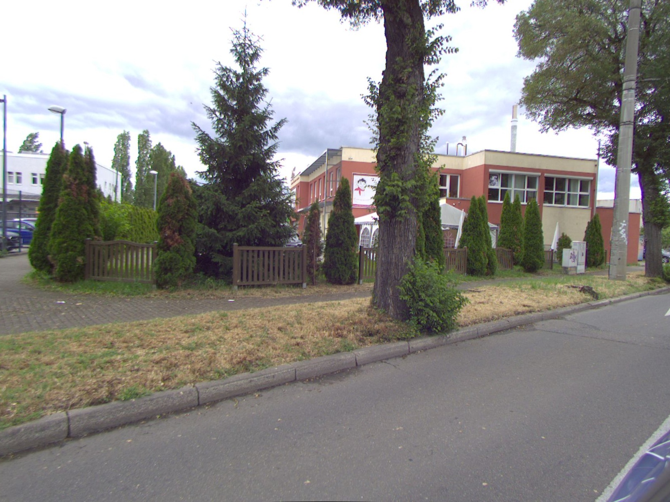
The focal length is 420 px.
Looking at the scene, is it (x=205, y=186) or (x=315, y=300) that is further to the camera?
(x=205, y=186)

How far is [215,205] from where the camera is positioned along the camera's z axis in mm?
10684

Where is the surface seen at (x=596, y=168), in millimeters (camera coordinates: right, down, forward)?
(17637, -5353, 28407)

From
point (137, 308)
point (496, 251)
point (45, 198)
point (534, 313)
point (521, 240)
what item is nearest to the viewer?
point (137, 308)

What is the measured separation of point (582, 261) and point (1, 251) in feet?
85.3

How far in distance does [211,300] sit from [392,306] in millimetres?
4091

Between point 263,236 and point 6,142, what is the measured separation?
12.4 metres

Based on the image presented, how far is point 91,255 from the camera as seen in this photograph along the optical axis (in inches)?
392

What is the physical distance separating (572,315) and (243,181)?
9.13 metres

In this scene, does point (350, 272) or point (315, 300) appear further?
point (350, 272)

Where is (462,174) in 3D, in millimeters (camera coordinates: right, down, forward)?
(8827, -5087, 28946)

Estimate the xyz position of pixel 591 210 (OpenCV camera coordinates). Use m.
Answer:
(17.29, -2.64, 28.49)

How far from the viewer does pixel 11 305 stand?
7.45 meters

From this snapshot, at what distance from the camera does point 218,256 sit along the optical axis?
34.3 feet

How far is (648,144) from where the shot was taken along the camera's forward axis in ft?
58.2

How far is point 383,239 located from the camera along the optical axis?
21.8 feet

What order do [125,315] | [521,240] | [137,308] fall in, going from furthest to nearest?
[521,240] > [137,308] > [125,315]

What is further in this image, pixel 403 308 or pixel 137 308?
pixel 137 308

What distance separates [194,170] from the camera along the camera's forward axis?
40.5 feet

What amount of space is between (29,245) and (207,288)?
4866mm

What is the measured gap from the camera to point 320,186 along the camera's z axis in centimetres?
3444

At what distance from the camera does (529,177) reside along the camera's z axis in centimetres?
2746

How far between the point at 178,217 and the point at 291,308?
3850mm
